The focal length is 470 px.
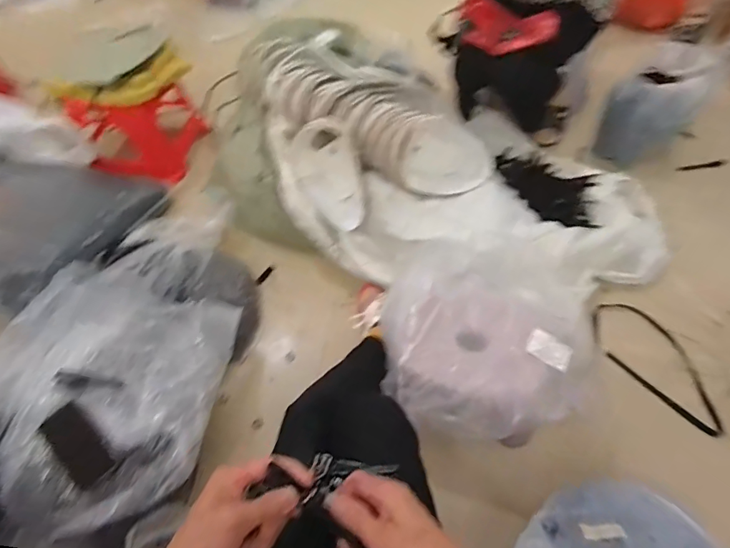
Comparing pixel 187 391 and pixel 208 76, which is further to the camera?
pixel 208 76

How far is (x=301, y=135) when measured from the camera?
107.3 centimetres

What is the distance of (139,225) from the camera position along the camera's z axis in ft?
4.01

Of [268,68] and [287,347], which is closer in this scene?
[287,347]

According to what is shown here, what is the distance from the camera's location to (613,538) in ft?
2.18

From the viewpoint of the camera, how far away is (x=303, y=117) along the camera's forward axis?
113.2cm

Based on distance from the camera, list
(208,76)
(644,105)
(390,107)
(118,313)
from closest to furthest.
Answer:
(118,313) < (390,107) < (644,105) < (208,76)

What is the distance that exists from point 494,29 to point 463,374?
0.82 m

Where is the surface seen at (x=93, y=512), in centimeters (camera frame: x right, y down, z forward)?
(-44.0, 38.6, 75.6)

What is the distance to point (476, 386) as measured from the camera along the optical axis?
808 millimetres

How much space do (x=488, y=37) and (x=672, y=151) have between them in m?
0.72

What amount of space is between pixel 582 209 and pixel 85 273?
3.927ft

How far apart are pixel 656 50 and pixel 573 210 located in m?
0.52

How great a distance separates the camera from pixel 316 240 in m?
1.11

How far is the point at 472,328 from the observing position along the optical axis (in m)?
0.84

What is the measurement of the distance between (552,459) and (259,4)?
2210mm

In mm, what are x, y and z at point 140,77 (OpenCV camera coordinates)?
(-631, -550, 1306)

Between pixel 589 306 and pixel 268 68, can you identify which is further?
pixel 268 68

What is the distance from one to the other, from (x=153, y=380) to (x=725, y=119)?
177.6 cm

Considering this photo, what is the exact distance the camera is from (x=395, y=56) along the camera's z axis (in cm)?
146.7

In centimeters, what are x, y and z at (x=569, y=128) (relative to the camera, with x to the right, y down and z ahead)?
(63.7, -45.1, 144.8)

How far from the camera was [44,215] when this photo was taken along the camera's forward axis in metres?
1.30

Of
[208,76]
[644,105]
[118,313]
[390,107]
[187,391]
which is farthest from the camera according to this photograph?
[208,76]
